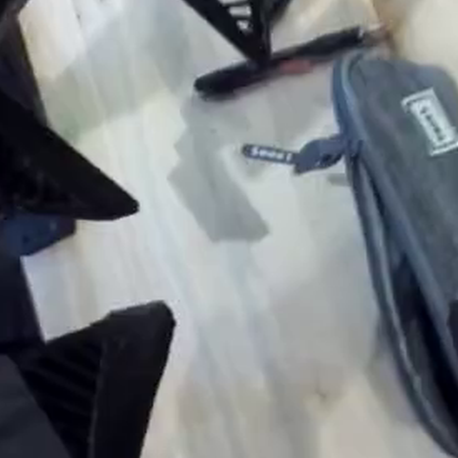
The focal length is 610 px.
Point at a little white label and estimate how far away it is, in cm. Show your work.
Pixel: (420, 104)
Edge pixels: (416, 93), (448, 150)
Size in pixels = √((448 - 416)² + (150 - 93)²) = 65 px
True size ≈ 3.6 cm
Distance from the camera = focal length · true size / size in pixels = 610 · 3.6 / 65 = 33.8 cm
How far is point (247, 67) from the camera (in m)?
0.420
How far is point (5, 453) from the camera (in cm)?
11.9
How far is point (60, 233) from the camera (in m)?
0.500
